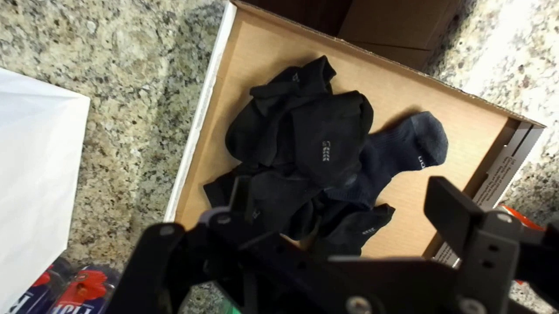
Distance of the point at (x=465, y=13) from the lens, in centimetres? 38.7 centimetres
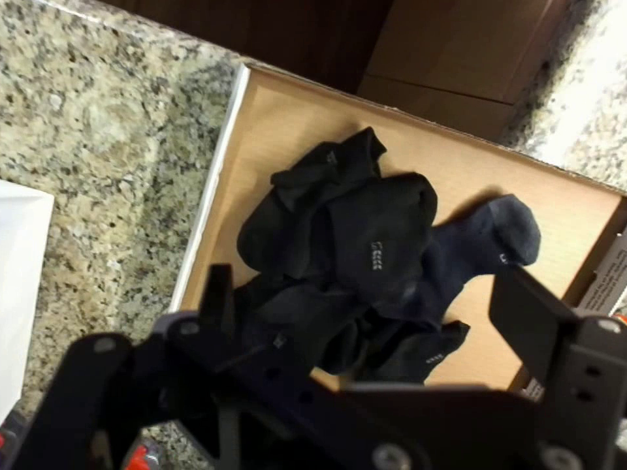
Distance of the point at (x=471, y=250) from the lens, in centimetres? 47.2 centimetres
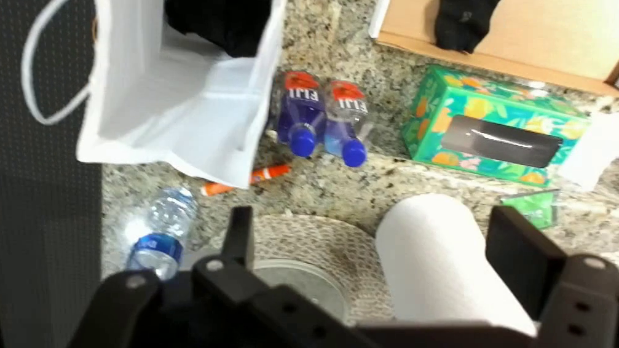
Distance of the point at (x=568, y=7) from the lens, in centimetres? 65.3 centimetres
